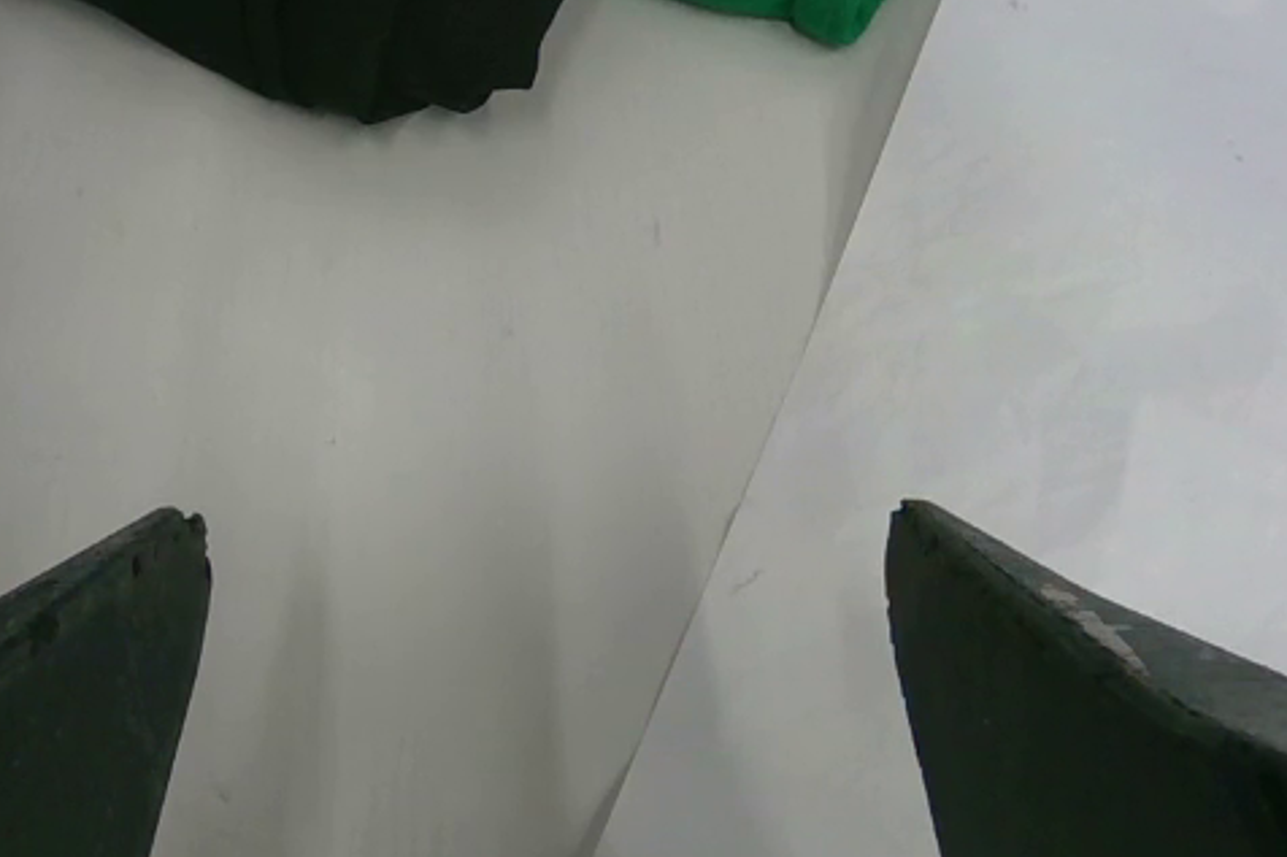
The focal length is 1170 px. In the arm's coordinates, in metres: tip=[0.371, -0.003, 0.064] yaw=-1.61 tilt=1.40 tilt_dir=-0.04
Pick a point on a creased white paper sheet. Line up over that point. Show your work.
Creased white paper sheet: pixel (1253, 331)
Where the gripper would land: (543, 650)
Offset right in the picture ~ 0.139 m
Offset up in the picture ~ 0.061 m
Picture right, in the arm's axes = (cos(yaw), sin(yaw)) = (cos(-1.61), sin(-1.61)) = (-0.039, -0.999)
Picture up, in the arm's axes = (-sin(yaw), cos(yaw)) = (0.999, -0.039)
Move = offset right * picture right + offset up * picture up = 0.139 * (-0.039, -0.999) + 0.061 * (0.999, -0.039) = (0.056, -0.141) m
Goal = tip + move = (0.371, -0.003) + (0.056, -0.141) = (0.427, -0.144) m
Length of the move = sqrt(0.056**2 + (-0.141)**2) = 0.152 m
Lined up before the move (within 0.02 m)? 0.152 >= 0.02, so no
